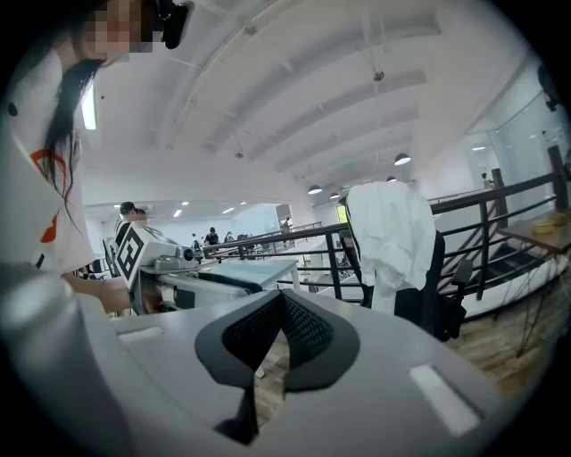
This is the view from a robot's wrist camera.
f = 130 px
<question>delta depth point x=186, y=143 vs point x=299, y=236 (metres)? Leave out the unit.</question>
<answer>1.30</answer>
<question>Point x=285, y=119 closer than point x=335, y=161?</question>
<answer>Yes</answer>
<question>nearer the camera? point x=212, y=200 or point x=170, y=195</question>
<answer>point x=170, y=195</answer>
